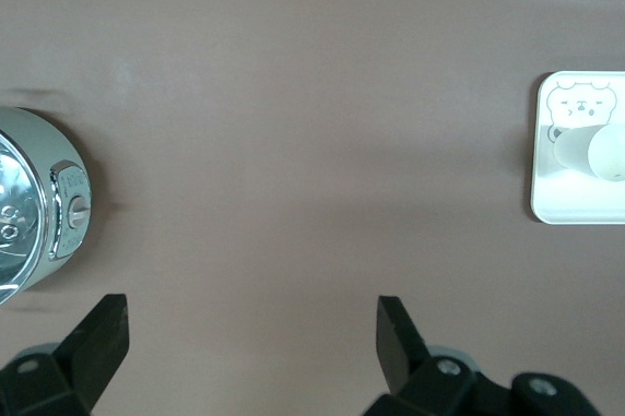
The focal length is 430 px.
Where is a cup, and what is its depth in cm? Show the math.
Location: (592, 151)
Opposite edges: (589, 127), (589, 175)
Size in pixels = 175 - 127 = 48 px
Physical size ≈ 6.3 cm
Depth = focal length · physical size / size in pixels = 430 · 6.3 / 48 = 56.4 cm
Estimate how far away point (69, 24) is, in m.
0.582
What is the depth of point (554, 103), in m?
0.601
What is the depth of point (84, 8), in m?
0.581
